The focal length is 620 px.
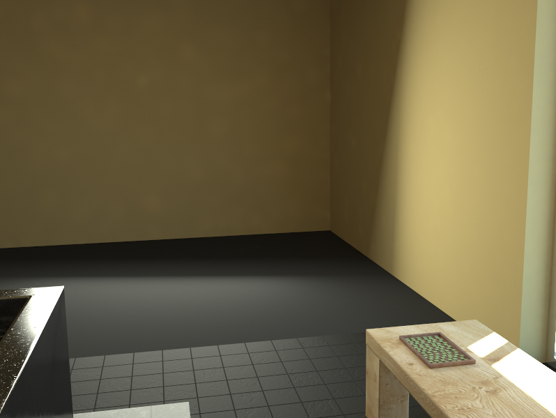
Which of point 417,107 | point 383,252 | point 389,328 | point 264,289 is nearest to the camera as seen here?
point 389,328

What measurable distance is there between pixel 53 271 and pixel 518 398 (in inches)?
163

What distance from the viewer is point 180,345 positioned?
11.7ft

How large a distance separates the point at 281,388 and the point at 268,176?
3.65 meters

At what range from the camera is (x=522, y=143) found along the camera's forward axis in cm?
307

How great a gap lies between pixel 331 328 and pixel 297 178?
9.58 ft

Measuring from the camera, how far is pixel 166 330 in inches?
149

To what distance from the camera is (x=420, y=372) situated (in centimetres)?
222

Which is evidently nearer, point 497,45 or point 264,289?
point 497,45

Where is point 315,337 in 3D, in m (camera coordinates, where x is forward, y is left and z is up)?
(3.63, -0.22, -0.75)

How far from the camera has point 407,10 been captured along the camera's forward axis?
14.3 feet

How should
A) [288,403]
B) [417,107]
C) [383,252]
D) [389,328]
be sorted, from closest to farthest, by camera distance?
[389,328] < [288,403] < [417,107] < [383,252]

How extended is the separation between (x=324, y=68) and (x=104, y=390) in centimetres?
429

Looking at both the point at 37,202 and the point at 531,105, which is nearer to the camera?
the point at 531,105

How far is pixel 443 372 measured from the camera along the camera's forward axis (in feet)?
7.26

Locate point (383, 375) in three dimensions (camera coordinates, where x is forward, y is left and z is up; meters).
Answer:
(2.52, -0.43, -0.68)

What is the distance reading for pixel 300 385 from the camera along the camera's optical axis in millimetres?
3019

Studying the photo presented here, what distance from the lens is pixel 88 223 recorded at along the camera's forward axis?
20.2ft

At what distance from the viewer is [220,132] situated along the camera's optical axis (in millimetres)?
6266

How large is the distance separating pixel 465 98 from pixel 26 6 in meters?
4.21

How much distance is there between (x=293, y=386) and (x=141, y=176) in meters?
3.68

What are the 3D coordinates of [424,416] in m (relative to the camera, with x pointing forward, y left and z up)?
(2.70, -0.64, -0.91)

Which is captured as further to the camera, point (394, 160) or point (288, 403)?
point (394, 160)
